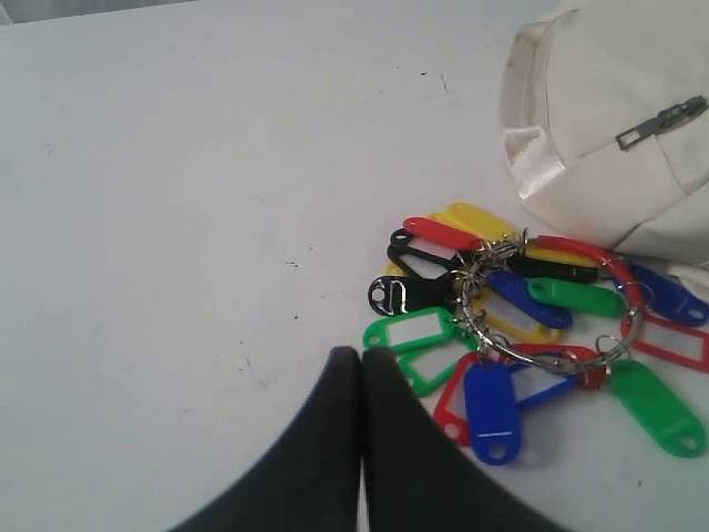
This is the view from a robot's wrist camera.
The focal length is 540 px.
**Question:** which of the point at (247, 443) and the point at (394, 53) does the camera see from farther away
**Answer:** The point at (394, 53).

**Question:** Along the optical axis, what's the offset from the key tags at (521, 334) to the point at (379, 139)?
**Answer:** 143 mm.

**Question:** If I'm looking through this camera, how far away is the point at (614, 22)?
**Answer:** 342 mm.

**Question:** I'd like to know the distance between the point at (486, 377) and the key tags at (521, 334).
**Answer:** 38 mm.

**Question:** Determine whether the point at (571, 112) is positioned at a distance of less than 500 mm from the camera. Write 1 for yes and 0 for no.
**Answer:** 1

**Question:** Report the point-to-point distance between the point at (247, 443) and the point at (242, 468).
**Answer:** 11 mm.

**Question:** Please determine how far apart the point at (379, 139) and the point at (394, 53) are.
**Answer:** 139 mm.

